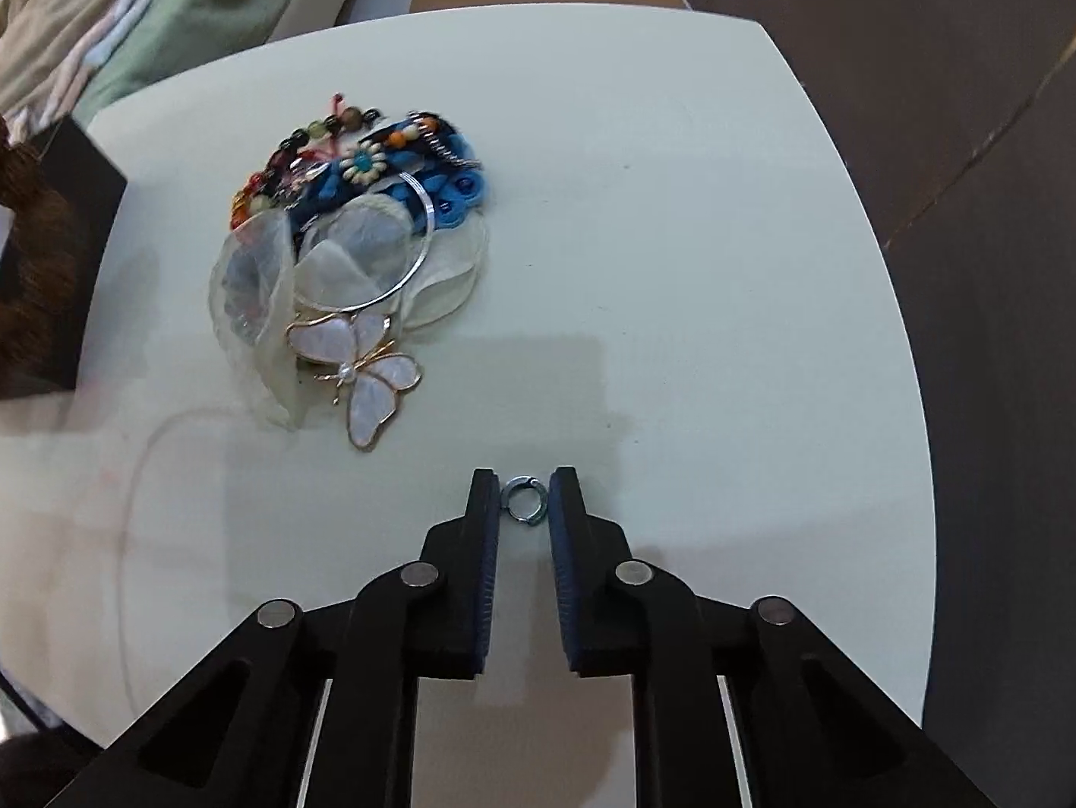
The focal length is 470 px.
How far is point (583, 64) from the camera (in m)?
0.175
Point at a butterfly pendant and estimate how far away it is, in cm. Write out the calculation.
Position in the image: (358, 345)
Endpoints: (329, 315), (393, 416)
Size in pixels = √((393 - 329)² + (416 - 315)²) = 120 px
True size ≈ 3.5 cm
Distance = focal length · true size / size in pixels = 470 · 3.5 / 120 = 13.7 cm
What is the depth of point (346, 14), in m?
0.838
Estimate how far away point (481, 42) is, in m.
0.182
